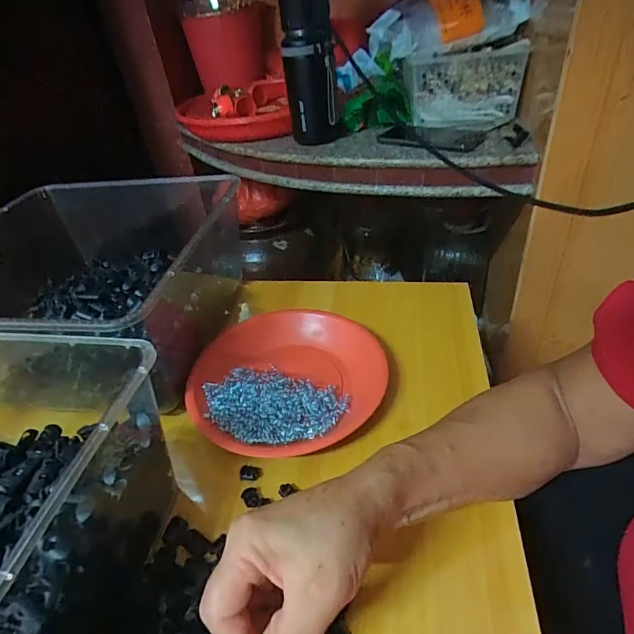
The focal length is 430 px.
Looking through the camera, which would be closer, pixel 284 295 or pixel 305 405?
pixel 305 405

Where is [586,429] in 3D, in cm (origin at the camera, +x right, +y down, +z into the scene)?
(19.8, 8.3, 31.8)

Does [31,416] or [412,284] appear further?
[412,284]

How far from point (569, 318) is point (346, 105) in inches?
22.05

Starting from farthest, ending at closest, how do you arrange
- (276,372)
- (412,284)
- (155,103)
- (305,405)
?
(155,103) > (412,284) > (276,372) > (305,405)

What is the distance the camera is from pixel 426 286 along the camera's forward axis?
0.564m

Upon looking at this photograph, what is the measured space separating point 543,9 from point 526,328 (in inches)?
21.63

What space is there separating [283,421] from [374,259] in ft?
3.651

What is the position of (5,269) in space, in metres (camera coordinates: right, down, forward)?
(-0.501, -0.077, 0.699)

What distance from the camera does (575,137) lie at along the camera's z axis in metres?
0.585

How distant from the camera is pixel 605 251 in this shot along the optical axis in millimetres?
730

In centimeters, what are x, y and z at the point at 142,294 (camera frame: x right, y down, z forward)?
(-17.9, -2.3, 44.5)

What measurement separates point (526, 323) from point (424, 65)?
0.505 meters

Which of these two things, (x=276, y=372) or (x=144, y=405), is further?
(x=276, y=372)

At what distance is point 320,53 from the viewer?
70.2 cm

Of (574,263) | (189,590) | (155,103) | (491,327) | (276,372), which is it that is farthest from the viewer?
(491,327)

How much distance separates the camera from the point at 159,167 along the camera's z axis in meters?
1.281

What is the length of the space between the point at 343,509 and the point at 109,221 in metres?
0.560

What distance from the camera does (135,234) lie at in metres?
0.649

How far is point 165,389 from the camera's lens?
16.50 inches

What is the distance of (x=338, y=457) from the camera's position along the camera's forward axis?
37.7 centimetres

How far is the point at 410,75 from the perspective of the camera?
32.06 inches

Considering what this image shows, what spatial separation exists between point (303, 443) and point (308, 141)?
0.605 metres
